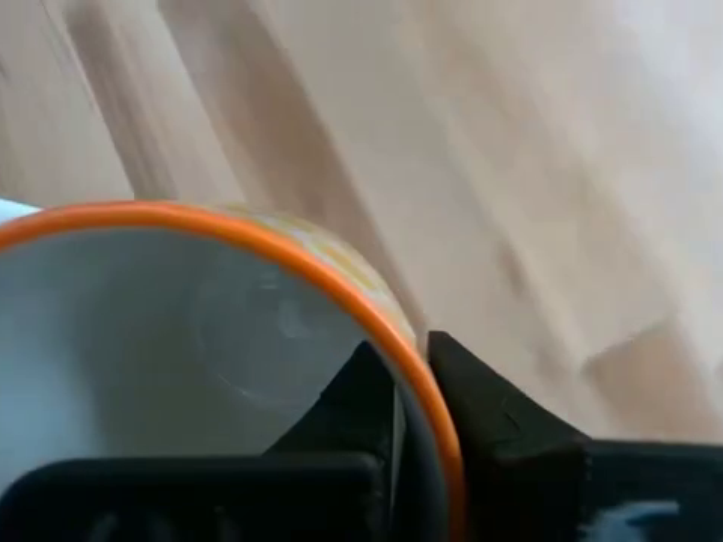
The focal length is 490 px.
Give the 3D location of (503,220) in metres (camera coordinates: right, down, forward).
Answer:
(0.056, -0.020, 0.193)

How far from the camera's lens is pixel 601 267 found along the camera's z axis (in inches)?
7.32

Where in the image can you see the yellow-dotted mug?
(157,362)

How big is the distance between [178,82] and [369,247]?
4.61 inches

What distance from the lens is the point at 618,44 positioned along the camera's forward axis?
198 mm

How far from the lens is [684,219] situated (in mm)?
185

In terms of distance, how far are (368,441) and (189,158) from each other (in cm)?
18.4

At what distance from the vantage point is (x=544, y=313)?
18.6cm

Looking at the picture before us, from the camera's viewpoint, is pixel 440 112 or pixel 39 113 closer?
pixel 440 112

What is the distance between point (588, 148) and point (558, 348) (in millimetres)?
80

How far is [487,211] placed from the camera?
19.4 centimetres

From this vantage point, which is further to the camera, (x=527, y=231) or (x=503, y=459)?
(x=527, y=231)

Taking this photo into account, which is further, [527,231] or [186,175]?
[186,175]

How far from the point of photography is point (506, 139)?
0.649 feet

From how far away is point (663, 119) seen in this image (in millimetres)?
191

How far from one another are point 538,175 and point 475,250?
39 mm

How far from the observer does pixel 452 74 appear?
0.205m

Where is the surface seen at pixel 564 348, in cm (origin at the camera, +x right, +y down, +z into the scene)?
(7.6, 2.9, 18.3)
